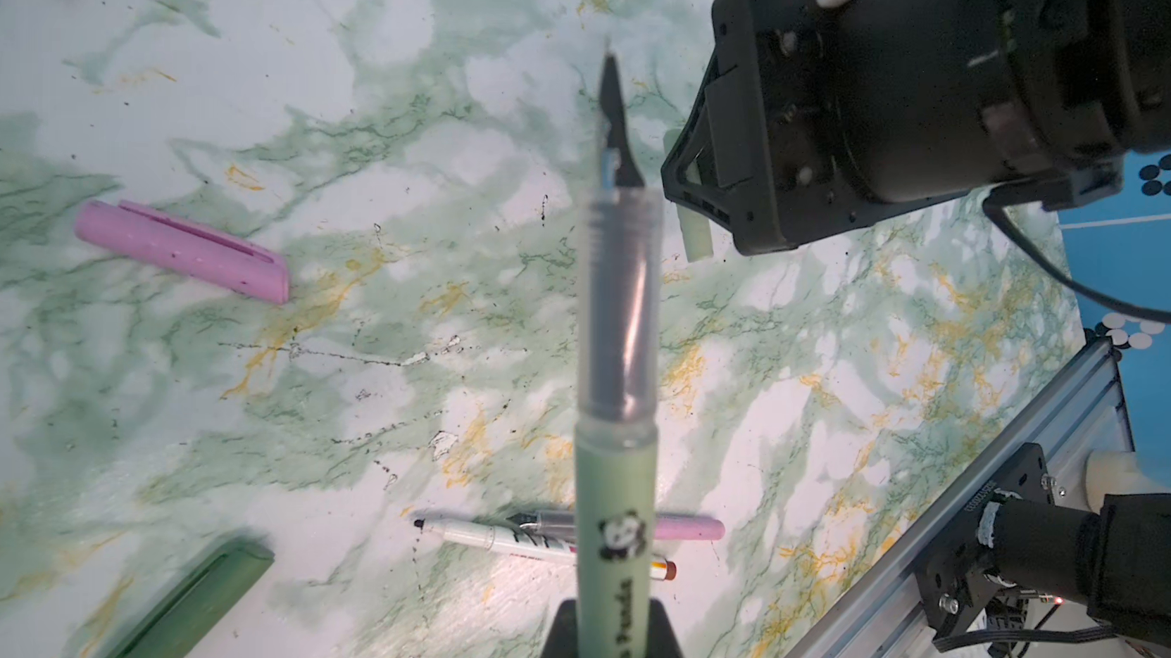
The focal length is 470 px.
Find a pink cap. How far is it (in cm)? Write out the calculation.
Location: (130, 229)
Edges: (177, 271), (194, 222)
Apparent size = √((194 - 177)² + (271 - 222)²) = 52 px
Physical size ≈ 1.8 cm
Distance from the camera = focal length × physical size / apparent size = 470 × 1.8 / 52 = 16.3 cm
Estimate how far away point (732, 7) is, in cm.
12.0
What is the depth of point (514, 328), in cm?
22.0
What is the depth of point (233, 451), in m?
0.17
